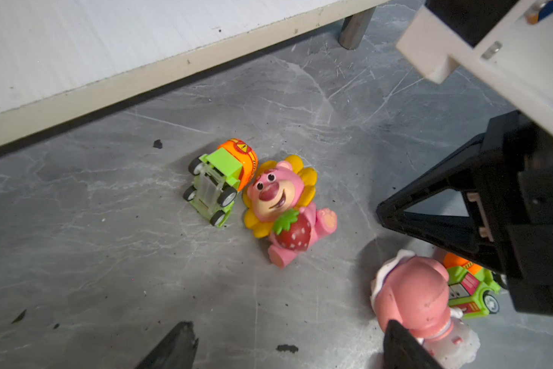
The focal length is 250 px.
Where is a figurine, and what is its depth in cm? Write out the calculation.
Position in the image: (284, 216)
Edges: (252, 230), (314, 186)
Span in pixels = √((314 - 252)² + (230 - 186)²) = 76 px
Actual span ≈ 5.0 cm
Distance from the camera = focal length × actual span / span in pixels = 250 × 5.0 / 76 = 16.4 cm
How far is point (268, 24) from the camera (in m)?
0.17
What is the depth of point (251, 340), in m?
0.16
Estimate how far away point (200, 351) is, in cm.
14.9
